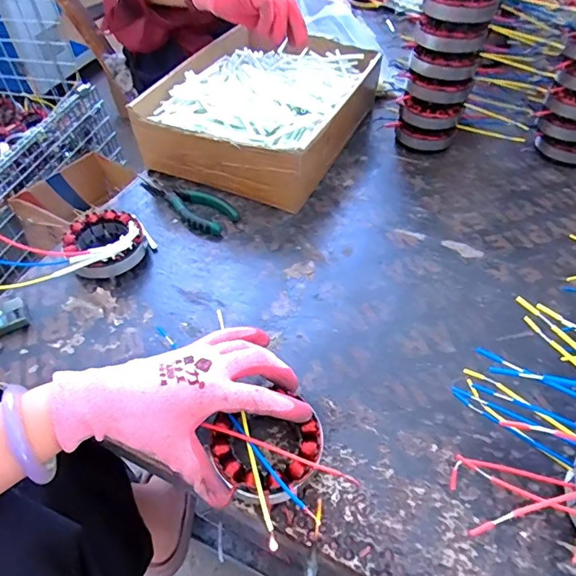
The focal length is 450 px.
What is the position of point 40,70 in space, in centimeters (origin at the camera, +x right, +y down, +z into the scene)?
(-67.3, -59.1, 123.2)

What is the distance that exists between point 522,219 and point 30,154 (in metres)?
1.087

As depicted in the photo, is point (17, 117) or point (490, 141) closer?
point (490, 141)

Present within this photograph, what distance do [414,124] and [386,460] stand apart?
1.520 feet

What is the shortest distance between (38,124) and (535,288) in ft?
3.687

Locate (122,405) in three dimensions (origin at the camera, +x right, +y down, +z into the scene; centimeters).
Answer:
(-11.1, 7.9, 30.2)

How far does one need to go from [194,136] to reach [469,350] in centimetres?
38.2

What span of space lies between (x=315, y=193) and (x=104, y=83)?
1.719m

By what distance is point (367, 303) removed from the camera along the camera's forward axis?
474 millimetres

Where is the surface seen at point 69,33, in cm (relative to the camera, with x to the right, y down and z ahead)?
(-61.3, -71.5, 127.1)

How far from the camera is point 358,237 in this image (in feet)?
1.790

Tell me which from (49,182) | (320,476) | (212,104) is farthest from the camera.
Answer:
(49,182)

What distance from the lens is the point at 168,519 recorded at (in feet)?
2.132

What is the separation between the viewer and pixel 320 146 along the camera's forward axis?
0.549 m

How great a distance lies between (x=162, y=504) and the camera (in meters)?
0.644

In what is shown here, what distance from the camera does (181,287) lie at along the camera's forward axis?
19.23 inches

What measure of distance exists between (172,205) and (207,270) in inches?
4.63

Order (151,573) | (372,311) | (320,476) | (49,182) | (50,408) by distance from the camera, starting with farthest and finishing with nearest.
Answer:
1. (49,182)
2. (151,573)
3. (372,311)
4. (320,476)
5. (50,408)

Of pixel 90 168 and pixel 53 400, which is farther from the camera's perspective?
pixel 90 168

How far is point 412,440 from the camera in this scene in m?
0.377

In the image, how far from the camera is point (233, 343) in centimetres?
36.4

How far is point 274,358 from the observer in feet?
1.198

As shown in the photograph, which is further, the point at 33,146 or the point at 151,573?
the point at 33,146
